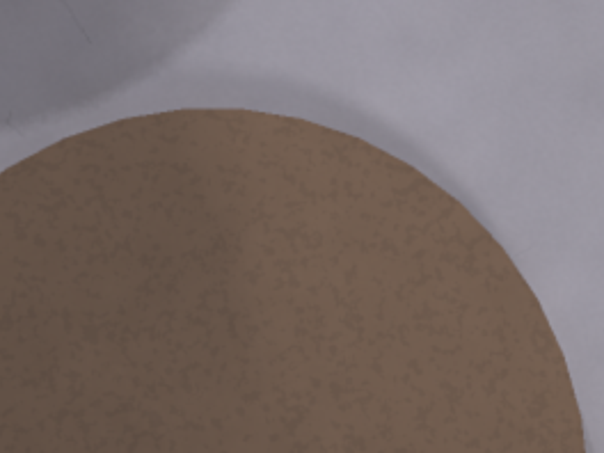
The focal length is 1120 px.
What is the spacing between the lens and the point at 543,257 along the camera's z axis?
0.544 ft

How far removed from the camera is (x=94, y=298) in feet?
0.506

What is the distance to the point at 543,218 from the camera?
0.167m

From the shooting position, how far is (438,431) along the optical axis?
0.504 feet

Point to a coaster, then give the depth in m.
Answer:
[188, 422], 0.151 m

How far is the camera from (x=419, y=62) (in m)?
0.173

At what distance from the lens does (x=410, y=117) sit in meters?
0.170
